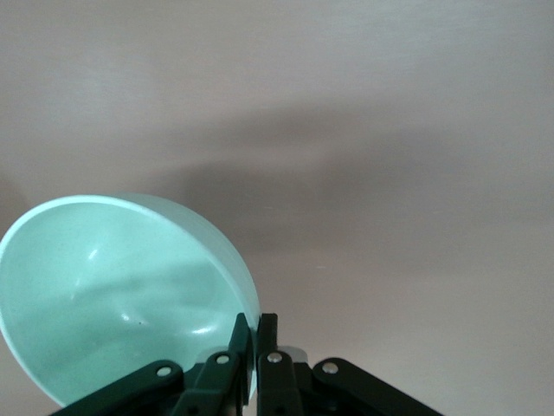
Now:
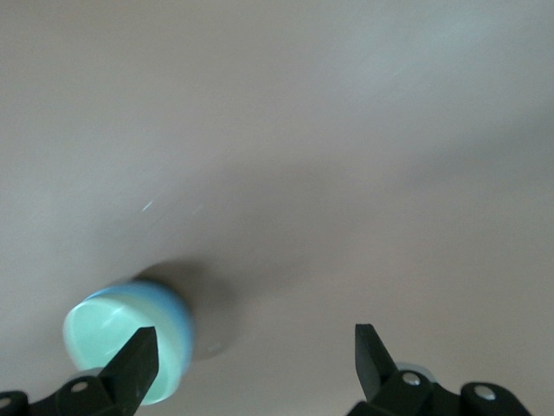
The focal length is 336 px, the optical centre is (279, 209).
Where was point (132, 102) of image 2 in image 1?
out of view
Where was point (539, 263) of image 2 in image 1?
[254, 266]
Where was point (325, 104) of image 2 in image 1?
[49, 54]
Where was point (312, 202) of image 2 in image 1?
[49, 154]
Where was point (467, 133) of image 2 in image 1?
[184, 120]
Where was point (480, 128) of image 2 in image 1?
[197, 118]
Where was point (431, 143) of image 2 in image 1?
[152, 121]
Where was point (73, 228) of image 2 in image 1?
out of view
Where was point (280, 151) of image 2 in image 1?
[14, 94]
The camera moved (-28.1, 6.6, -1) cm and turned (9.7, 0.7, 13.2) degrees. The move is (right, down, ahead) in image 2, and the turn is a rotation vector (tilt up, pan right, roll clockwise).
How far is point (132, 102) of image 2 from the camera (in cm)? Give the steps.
Match in image 1: out of view, so can't triangulate
Estimated depth ≈ 35.0 cm
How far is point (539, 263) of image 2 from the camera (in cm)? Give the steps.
Match in image 1: (254, 266)
Lens distortion: small
Corrected for the turn = (254, 266) rotated by (-9.7, -0.7, -13.2) degrees = (270, 331)
Parallax in x = 270 - 539 = -269 px
Pixels from centre = 270 - 279 = -9 px
Depth = (focal length × move right - pixels from centre × move ahead) / parallax = (336 × (-28.1) - (-9) × (-1)) / (-269) = (-9441.6 - 9) / (-269) = -9450.6 / (-269) = 35.1 cm
